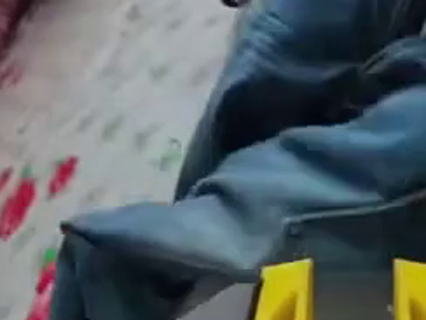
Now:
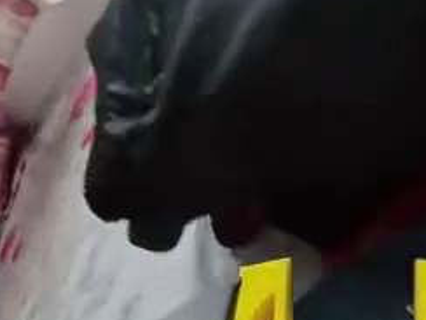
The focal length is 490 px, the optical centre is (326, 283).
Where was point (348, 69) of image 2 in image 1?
out of view
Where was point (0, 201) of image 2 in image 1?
[2, 42]
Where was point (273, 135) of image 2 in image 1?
out of view
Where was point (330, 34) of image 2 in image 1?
out of view
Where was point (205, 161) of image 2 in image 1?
out of view
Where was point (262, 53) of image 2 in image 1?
out of view
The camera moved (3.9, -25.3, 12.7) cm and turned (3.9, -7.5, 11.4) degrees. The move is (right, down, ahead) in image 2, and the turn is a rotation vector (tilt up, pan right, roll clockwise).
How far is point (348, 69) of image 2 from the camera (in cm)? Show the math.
In image 1: out of view, so can't triangulate
Depth by eye ≈ 22.0 cm
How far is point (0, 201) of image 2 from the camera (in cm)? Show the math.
In image 1: (2, 42)
Lens distortion: too large to triangulate
Depth by eye ≈ 149.6 cm
